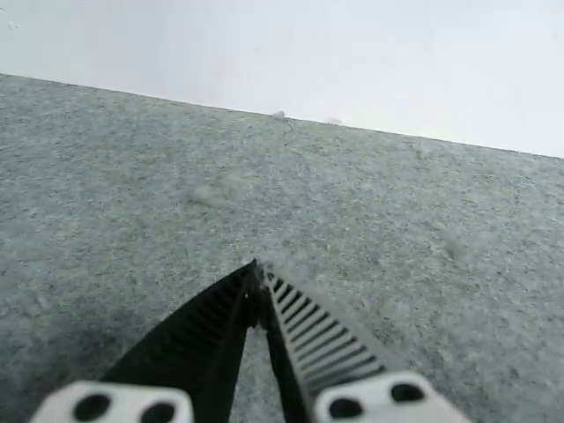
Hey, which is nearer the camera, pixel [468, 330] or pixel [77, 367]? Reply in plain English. That would be pixel [77, 367].
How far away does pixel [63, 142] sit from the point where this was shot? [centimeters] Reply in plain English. Looks like 36.2 cm.
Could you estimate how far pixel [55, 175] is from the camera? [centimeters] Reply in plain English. Close to 32.3 cm.
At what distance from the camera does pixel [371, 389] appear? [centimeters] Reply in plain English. Looks like 7.9 cm.
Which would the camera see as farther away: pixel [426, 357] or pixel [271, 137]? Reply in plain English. Pixel [271, 137], by depth.
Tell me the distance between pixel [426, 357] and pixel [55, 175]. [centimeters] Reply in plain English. That's roughly 30.5 cm.
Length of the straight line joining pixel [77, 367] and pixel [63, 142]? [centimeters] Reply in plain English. About 23.2 cm, straight-line.
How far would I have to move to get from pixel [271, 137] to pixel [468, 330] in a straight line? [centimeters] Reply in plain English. Close to 25.5 cm.
